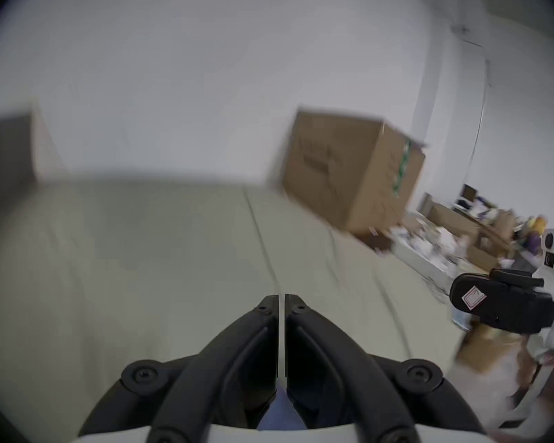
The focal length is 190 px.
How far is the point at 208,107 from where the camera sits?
2.755 feet

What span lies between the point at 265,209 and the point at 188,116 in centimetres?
61.5

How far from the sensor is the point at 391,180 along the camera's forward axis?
2.599 ft

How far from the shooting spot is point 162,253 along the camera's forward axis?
16.72 inches

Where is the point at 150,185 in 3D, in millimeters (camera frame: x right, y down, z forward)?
(-576, -159, 761)

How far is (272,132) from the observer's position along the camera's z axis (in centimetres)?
107.3

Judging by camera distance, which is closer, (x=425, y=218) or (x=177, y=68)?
(x=177, y=68)

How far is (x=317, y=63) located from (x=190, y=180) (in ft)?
3.446

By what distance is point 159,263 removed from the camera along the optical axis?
0.393 metres

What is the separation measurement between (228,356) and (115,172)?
109.7 centimetres

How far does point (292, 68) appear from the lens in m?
0.903

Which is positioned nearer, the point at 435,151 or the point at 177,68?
the point at 177,68

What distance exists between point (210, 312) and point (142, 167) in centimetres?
86.6

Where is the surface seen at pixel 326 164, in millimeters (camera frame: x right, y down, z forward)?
(238, -272, 893)

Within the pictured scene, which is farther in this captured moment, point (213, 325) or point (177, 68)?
point (177, 68)

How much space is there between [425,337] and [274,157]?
1.141 metres

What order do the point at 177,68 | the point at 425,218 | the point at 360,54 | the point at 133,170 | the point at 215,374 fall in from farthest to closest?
the point at 425,218 > the point at 360,54 > the point at 133,170 > the point at 177,68 > the point at 215,374

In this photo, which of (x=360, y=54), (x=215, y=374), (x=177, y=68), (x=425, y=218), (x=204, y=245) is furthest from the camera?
(x=425, y=218)

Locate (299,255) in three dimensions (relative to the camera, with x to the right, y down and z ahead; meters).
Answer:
(0.066, 0.103, 0.580)

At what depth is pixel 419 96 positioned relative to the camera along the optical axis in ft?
4.923

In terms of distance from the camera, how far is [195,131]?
2.853 ft

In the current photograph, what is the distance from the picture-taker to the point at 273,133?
1.077 metres

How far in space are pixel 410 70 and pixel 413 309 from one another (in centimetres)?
219.9
